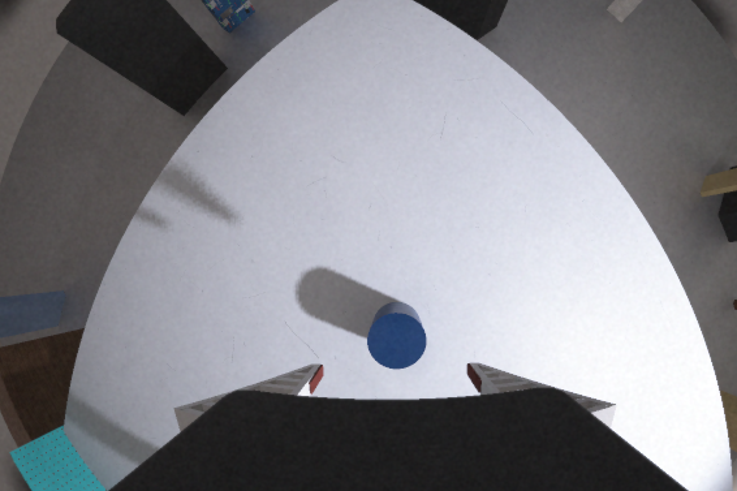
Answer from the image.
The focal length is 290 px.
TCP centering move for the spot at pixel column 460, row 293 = 5.9 cm to the right, then 2.0 cm up
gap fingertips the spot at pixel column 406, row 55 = 29.8 cm
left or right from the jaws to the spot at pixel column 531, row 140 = right
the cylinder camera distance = 20.8 cm
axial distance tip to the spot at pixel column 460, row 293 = 13.2 cm
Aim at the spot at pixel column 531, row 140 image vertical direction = up
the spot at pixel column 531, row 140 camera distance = 25.8 cm
